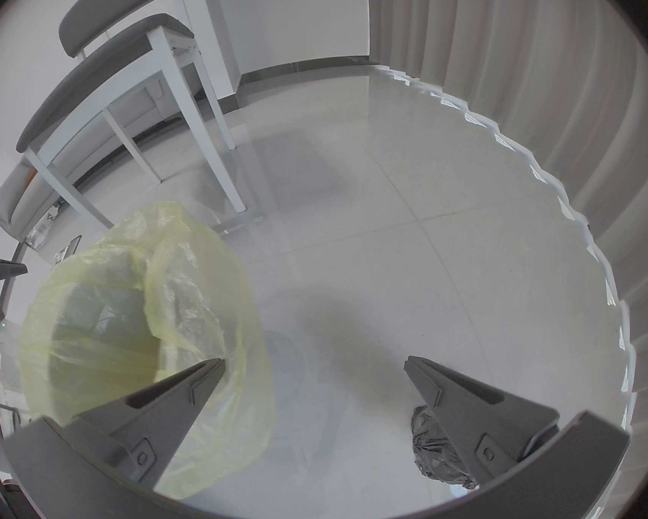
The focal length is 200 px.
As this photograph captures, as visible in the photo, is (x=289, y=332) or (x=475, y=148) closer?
(x=289, y=332)

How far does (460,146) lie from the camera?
22.79 inches

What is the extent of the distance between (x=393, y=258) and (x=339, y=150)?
0.405 meters

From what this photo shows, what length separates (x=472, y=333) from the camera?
0.957 ft

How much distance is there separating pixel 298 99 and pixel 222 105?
443 mm

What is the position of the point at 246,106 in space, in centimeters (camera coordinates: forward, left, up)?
(92.1, 43.8, 90.1)

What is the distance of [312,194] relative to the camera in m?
0.480

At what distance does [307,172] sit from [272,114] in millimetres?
548

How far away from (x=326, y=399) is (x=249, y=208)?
0.452 metres

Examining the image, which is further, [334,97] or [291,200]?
[334,97]

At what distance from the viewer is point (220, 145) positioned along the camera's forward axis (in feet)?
2.265

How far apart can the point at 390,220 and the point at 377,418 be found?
380mm

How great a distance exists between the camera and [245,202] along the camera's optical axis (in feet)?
1.606

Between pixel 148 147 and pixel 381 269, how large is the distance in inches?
61.90

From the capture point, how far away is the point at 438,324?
308mm

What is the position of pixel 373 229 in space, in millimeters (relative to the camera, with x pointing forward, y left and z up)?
(415, -106, 65)

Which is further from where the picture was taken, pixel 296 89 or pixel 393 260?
pixel 296 89

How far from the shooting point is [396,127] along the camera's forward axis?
64.9 centimetres

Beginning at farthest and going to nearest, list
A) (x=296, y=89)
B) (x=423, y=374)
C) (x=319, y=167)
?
(x=296, y=89), (x=319, y=167), (x=423, y=374)

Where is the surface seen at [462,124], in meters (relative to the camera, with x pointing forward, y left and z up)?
(0.684, -0.645, 0.619)

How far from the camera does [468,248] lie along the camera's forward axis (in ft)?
1.232

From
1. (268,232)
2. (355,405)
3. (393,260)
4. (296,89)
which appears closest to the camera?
(355,405)

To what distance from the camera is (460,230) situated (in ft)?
1.309
